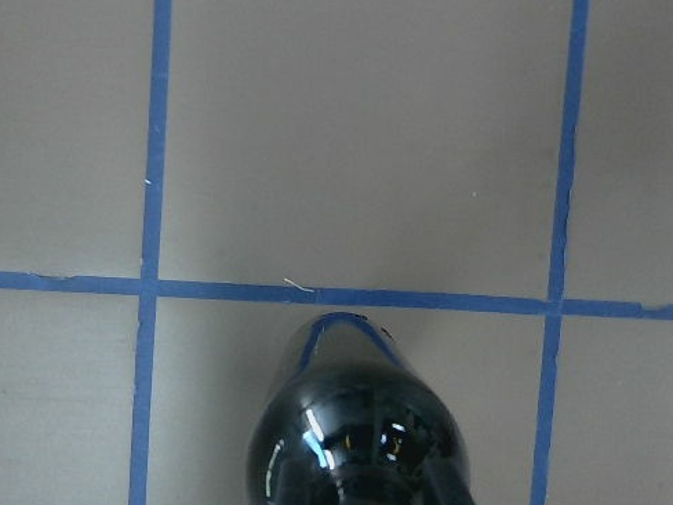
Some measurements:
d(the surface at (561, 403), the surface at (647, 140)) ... 16.8cm.
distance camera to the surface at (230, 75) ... 36.9cm.
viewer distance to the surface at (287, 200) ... 37.4cm.
